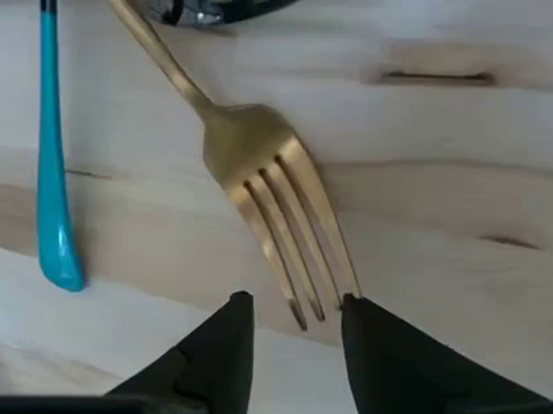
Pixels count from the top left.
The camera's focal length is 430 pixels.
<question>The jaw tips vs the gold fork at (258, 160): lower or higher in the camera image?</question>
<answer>lower</answer>
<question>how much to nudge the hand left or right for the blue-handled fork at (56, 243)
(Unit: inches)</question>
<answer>3.3 in left</answer>
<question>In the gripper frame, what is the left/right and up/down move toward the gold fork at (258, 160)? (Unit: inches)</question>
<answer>0.5 in left, then 1.4 in up</answer>
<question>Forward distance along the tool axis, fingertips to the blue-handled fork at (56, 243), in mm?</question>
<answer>about 48 mm</answer>
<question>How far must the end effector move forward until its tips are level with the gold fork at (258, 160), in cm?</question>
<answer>about 2.3 cm</answer>
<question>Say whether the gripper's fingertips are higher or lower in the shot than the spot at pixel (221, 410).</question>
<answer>higher</answer>
